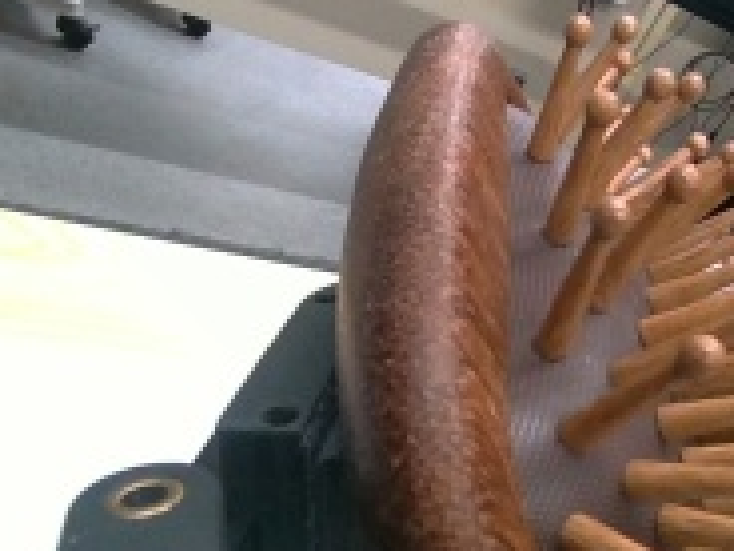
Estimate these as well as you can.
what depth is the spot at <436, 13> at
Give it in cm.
Approx. 136.4 cm.
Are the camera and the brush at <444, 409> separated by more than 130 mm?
No.
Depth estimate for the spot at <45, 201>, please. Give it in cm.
Approx. 135.3 cm.
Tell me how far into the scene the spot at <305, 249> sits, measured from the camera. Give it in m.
Approx. 1.523 m.
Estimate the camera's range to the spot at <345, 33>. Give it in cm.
Approx. 136.7 cm.
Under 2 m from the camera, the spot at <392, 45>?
Yes.
